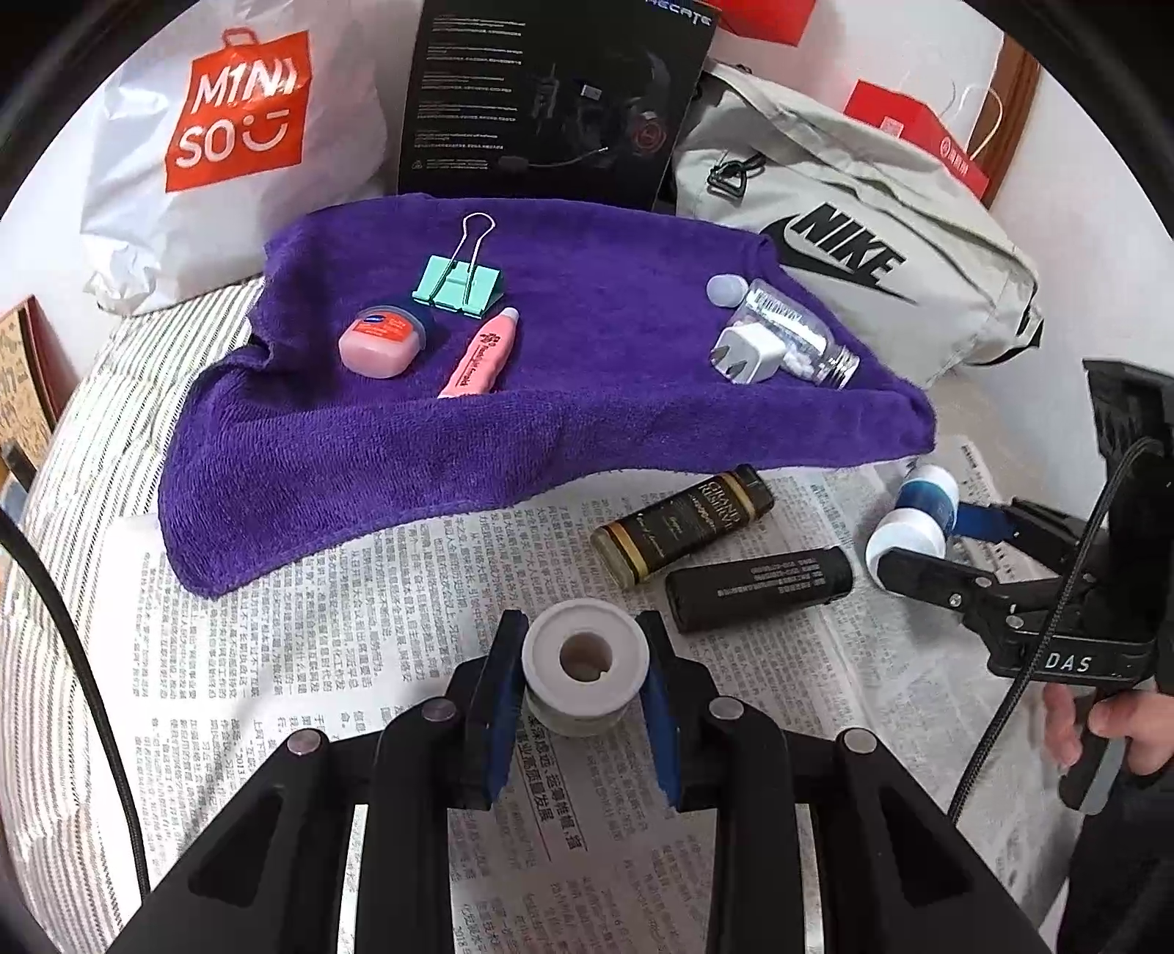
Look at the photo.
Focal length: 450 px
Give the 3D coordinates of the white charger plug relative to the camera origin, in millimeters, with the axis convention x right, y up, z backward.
(84, 80, -209)

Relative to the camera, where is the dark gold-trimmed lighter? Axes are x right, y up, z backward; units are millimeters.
(35, -5, -152)

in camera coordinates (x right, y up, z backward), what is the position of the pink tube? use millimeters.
(-40, 63, -173)

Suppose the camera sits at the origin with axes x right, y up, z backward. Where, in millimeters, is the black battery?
(61, -27, -143)

